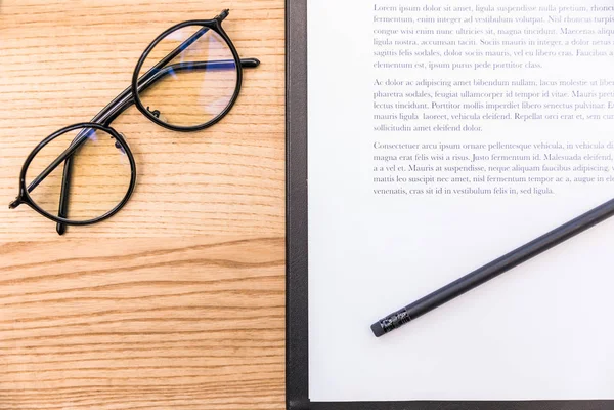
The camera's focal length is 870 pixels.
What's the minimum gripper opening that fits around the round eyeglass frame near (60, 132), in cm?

5.7 cm, roughly.

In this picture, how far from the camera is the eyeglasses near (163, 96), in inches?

I'd say 16.5 in.

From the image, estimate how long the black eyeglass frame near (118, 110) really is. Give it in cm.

My estimate is 14.0 cm.

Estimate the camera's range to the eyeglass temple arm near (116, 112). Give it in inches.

Maybe 16.4 in.

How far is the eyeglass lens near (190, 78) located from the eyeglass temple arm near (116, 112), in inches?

Straight line: 1.5 in.

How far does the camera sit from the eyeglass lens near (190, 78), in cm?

That's 42.0 cm.

